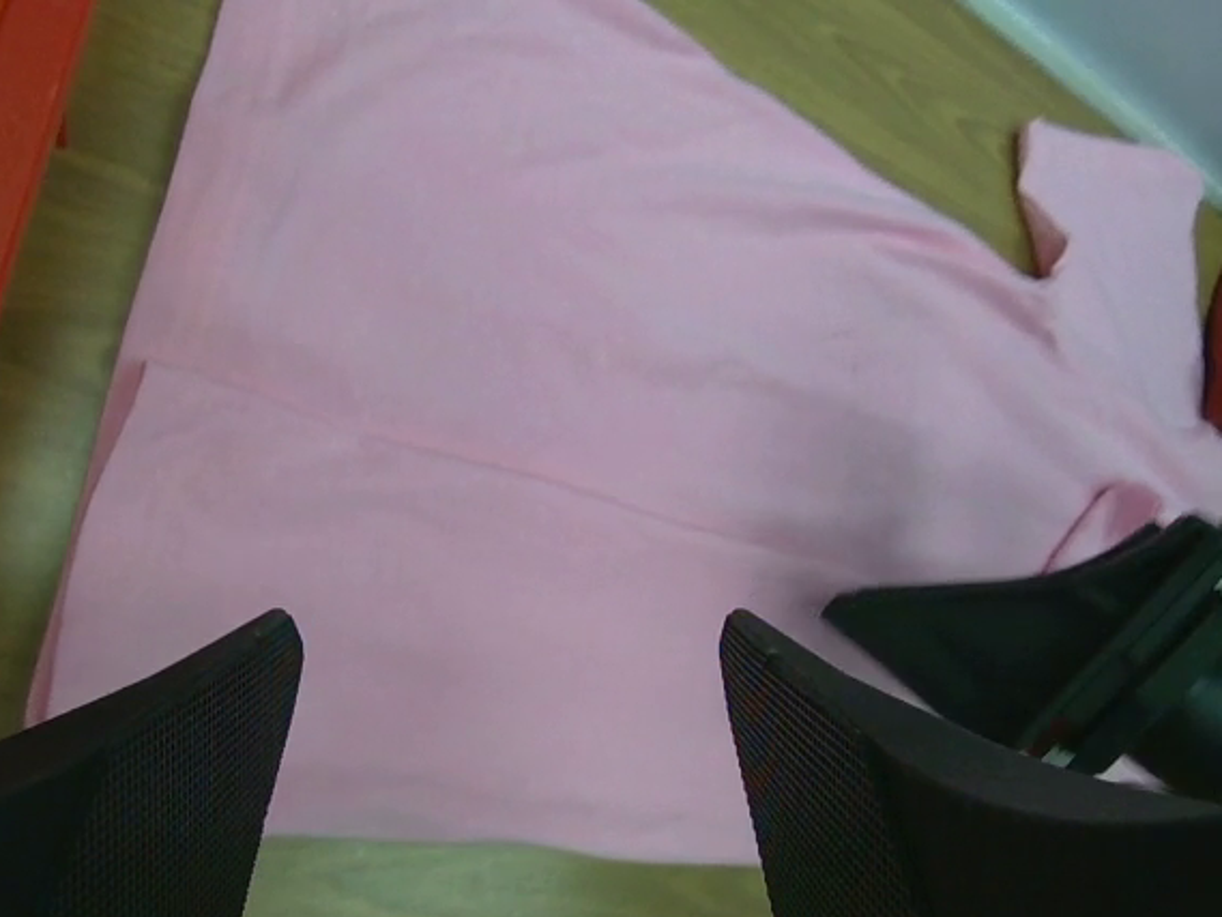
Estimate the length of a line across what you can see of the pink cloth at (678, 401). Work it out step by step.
True size ≈ 32.2 cm
Endpoints: (563, 845), (759, 93)
Apparent size = √((759 − 563)² + (845 − 93)²) = 777 px
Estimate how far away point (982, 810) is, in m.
0.063
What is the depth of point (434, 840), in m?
0.285
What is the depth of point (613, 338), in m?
0.326
